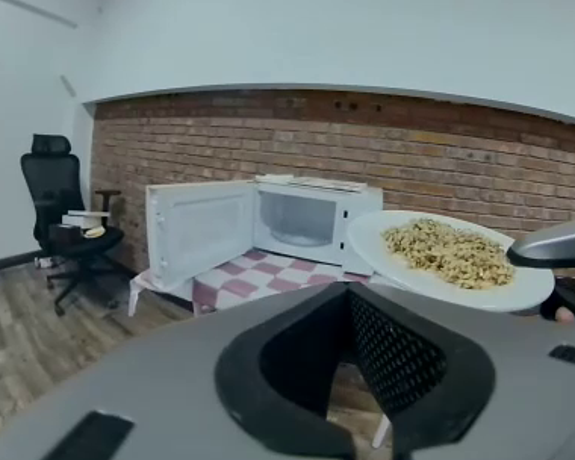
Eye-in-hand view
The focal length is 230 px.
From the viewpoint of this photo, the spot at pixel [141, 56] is 48.5 inches away.
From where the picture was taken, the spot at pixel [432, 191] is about 34.7 inches away.
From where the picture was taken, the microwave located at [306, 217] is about 39.7 inches away.
